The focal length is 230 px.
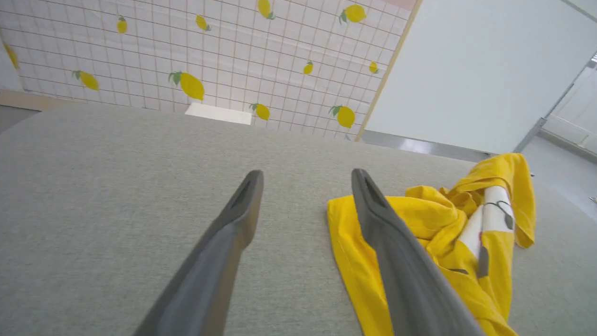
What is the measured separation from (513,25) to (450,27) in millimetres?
310

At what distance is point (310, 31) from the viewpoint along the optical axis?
74.8 cm

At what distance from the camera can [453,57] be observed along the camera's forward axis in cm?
102.5

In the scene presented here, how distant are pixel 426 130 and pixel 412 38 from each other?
0.510 metres

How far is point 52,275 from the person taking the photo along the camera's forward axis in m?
0.159

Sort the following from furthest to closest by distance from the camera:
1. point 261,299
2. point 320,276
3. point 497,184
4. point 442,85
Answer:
1. point 442,85
2. point 497,184
3. point 320,276
4. point 261,299

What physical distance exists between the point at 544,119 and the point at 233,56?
5.635 ft

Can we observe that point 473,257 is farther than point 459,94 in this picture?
No

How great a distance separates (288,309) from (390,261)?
0.134 meters

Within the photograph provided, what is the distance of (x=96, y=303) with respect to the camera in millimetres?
154

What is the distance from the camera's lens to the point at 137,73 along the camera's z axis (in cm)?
77.3

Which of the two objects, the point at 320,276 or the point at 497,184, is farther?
the point at 497,184

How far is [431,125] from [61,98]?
164.4 centimetres

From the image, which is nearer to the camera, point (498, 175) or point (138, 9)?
point (498, 175)

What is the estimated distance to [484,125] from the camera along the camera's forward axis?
1293mm

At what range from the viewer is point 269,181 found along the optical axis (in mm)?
288

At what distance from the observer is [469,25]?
3.102 ft

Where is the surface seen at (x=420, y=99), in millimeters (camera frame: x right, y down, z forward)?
(608, -343, 1147)

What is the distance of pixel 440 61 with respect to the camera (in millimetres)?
1032

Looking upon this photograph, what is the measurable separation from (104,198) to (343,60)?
80.7 centimetres

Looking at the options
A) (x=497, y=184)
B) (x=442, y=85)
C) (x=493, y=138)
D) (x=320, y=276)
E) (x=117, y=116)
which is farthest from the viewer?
(x=493, y=138)

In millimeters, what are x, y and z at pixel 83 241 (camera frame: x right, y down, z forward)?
(-174, 60, 183)

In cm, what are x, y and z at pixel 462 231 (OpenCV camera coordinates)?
(17.2, 6.6, 24.3)
